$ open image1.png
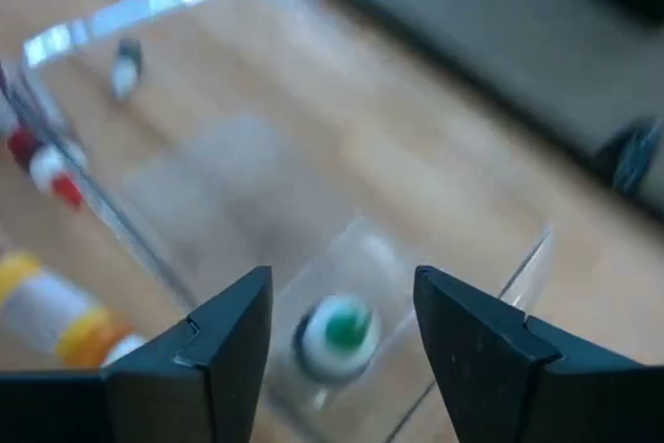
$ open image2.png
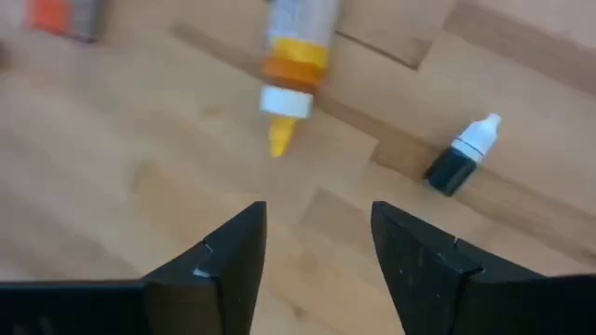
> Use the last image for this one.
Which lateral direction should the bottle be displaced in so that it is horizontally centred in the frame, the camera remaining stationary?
left
